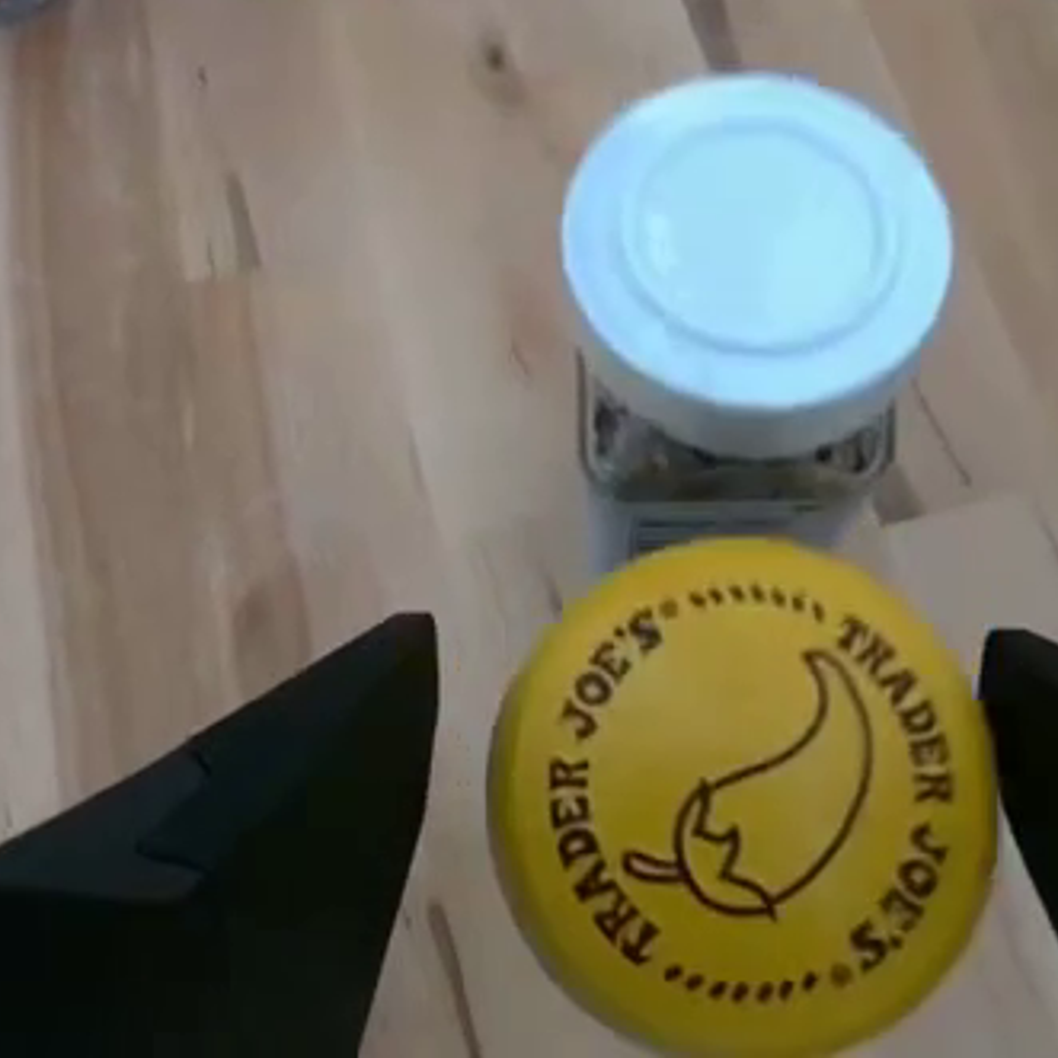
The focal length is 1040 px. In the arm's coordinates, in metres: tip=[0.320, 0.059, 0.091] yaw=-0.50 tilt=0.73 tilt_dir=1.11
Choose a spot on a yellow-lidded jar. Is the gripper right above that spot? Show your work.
Yellow-lidded jar: pixel (746, 787)
Spot straight below the gripper: (718, 667)
Offset right in the picture ≈ 0.002 m
Offset up in the picture ≈ -0.014 m
Picture right, in the arm's axes = (cos(yaw), sin(yaw)) = (cos(-0.50), sin(-0.50)) = (0.878, -0.479)
Picture up, in the arm's axes = (-sin(yaw), cos(yaw)) = (0.479, 0.878)
Move = offset right × picture right + offset up × picture up = 0.002 × (0.878, -0.479) + (-0.014) × (0.479, 0.878) = (-0.005, -0.013) m
Target = tip + move = (0.320, 0.059) + (-0.005, -0.013) = (0.315, 0.046) m
Distance to move = √((-0.005)² + (-0.013)²) = 0.014 m
Lined up (within 0.02 m)? 0.014 < 0.02, so yes
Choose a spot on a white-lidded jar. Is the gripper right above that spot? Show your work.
White-lidded jar: pixel (755, 254)
Spot straight below the gripper: (718, 667)
Offset right in the picture ≈ 0.006 m
Offset up in the picture ≈ 0.044 m
Picture right, in the arm's axes = (cos(yaw), sin(yaw)) = (cos(-0.50), sin(-0.50)) = (0.878, -0.479)
Picture up, in the arm's axes = (-sin(yaw), cos(yaw)) = (0.479, 0.878)
Move = offset right × picture right + offset up × picture up = 0.006 × (0.878, -0.479) + 0.044 × (0.479, 0.878) = (0.026, 0.036) m
Target = tip + move = (0.320, 0.059) + (0.026, 0.036) = (0.346, 0.095) m
Distance to move = √(0.026² + 0.036²) = 0.044 m
Lined up (within 0.02 m)? 0.044 ≥ 0.02, so no
